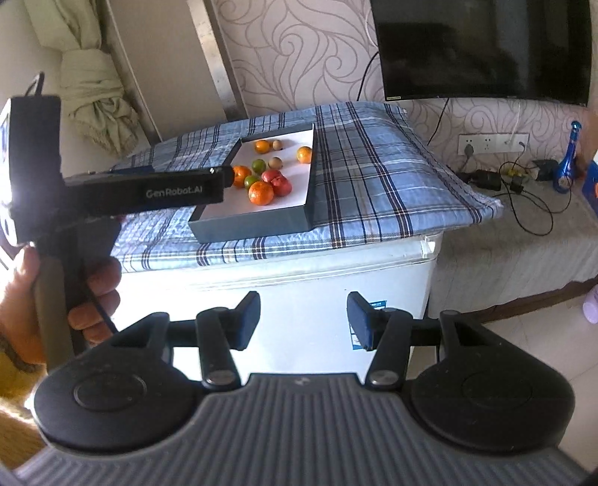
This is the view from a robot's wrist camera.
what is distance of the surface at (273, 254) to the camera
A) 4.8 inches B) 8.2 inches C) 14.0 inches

C

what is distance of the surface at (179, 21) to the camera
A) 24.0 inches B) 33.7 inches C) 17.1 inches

A

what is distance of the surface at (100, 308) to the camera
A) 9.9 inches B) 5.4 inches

B

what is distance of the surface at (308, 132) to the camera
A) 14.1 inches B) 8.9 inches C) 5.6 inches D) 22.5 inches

D

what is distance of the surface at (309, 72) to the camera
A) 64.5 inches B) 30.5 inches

B

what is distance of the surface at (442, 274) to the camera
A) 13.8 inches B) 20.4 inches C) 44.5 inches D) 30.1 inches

D

